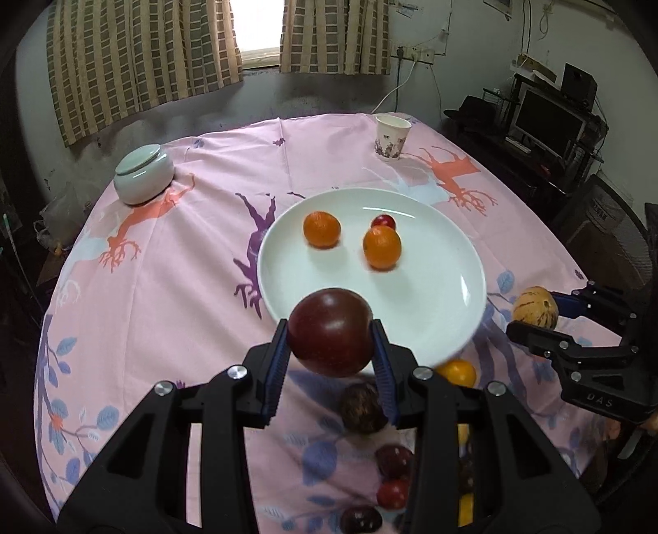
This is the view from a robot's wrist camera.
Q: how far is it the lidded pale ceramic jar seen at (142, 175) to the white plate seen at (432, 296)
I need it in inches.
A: 20.0 in
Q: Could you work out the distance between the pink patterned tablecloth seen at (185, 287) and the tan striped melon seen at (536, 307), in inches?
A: 13.6 in
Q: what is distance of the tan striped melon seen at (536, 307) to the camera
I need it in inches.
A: 5.1 in
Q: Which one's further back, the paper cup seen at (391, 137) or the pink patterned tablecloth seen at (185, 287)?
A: the paper cup
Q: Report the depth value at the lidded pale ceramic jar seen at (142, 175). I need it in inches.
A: 13.9 in
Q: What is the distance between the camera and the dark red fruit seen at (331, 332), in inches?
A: 4.0 in
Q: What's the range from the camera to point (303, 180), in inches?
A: 16.5 in
